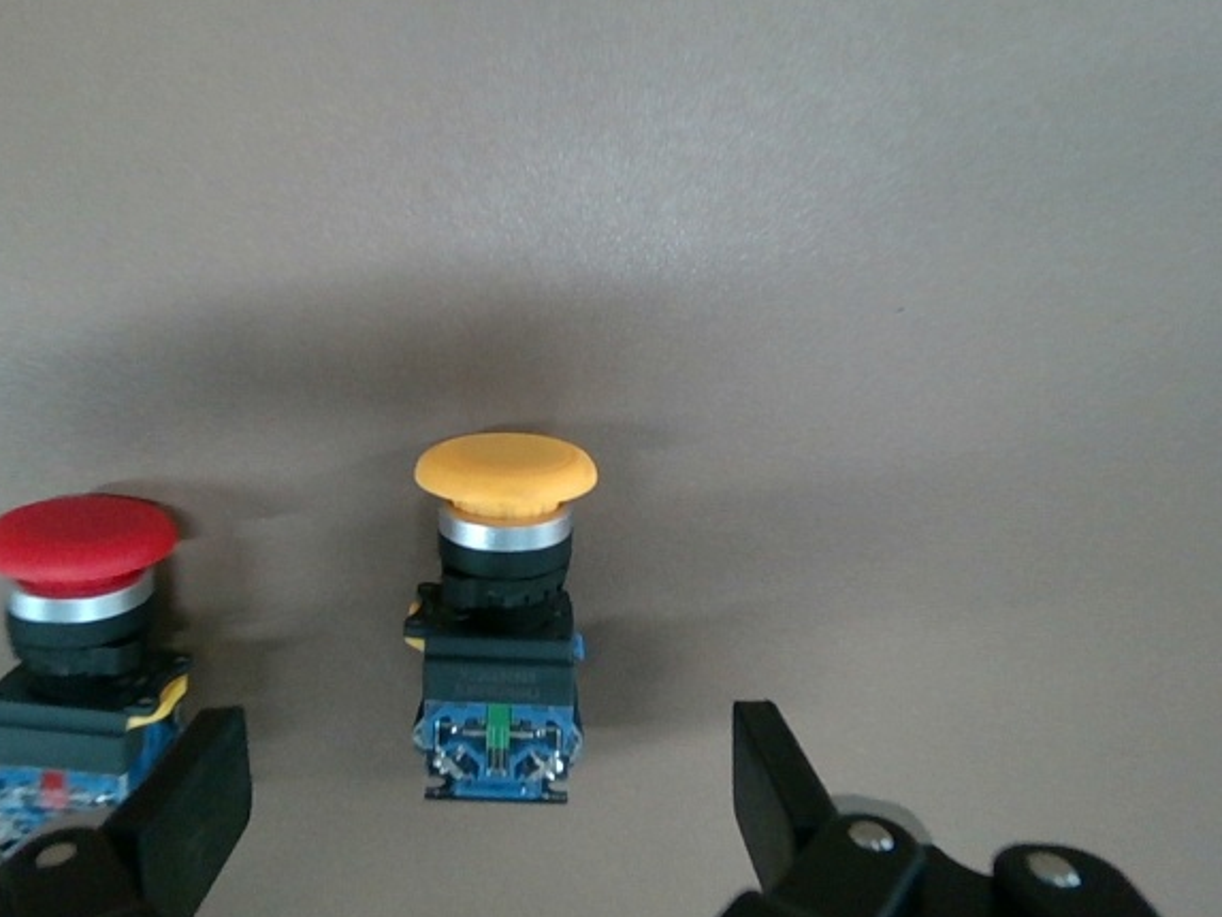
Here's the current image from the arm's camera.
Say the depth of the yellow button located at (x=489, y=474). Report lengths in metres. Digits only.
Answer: 0.175
